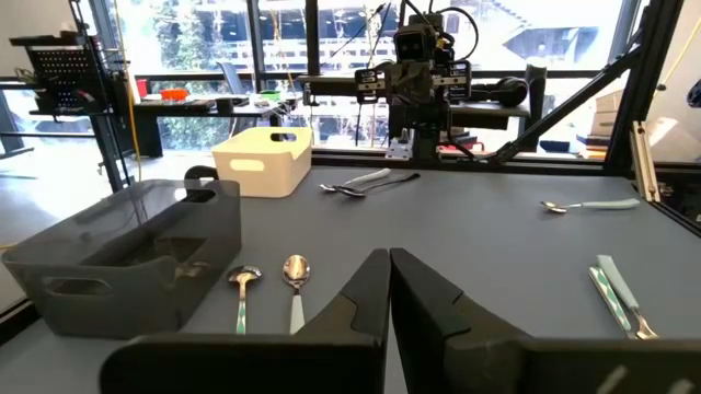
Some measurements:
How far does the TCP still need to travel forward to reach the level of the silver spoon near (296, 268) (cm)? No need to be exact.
24 cm

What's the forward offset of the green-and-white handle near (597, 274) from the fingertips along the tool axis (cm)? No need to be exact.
23 cm

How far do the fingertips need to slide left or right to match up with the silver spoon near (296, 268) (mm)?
left by 73 mm

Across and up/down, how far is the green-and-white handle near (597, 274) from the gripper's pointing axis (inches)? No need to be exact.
right by 10 in; down by 6 in

